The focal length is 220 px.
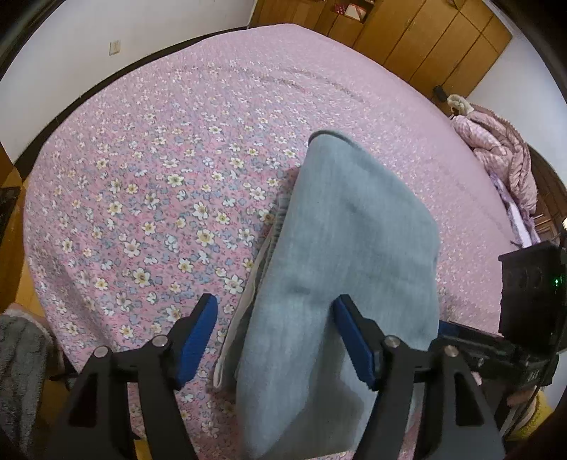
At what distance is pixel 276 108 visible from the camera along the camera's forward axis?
0.202 metres

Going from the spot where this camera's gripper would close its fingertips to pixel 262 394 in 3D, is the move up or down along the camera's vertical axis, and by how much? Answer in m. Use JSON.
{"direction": "down", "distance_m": 0.036}

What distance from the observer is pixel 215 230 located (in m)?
0.128

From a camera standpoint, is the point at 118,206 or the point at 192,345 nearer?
the point at 192,345

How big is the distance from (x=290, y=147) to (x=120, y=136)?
14.8cm

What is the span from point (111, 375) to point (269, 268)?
0.294ft

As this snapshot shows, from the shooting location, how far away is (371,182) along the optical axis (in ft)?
0.470

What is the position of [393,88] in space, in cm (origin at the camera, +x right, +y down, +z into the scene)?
(41.2, -52.5, 52.6)

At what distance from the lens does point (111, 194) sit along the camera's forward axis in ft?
0.377

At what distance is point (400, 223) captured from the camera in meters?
0.141

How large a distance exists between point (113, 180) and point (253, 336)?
5.38 inches

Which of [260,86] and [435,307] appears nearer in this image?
[435,307]

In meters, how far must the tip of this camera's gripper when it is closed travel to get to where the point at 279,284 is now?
0.029

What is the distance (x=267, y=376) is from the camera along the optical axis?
0.287 feet

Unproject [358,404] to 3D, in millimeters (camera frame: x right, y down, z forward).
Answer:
(49, 93, 92)

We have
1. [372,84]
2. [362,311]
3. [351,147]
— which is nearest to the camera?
[362,311]

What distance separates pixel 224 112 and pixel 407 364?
22.2cm

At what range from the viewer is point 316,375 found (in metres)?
0.096

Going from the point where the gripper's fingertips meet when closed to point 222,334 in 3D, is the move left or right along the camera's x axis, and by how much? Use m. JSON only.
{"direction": "left", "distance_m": 0.028}

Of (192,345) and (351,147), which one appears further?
(351,147)

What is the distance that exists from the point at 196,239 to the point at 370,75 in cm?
71.5

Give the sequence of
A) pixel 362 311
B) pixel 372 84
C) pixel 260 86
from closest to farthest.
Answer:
pixel 362 311 < pixel 260 86 < pixel 372 84

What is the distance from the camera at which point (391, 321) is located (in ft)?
0.403

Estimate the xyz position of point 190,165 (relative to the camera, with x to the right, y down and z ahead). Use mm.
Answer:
(-59, -53, 139)

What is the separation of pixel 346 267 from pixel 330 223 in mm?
27

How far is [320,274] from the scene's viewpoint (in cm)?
11.4

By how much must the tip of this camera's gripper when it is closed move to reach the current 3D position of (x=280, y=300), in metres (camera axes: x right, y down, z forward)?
(0.003, -0.006, -0.027)
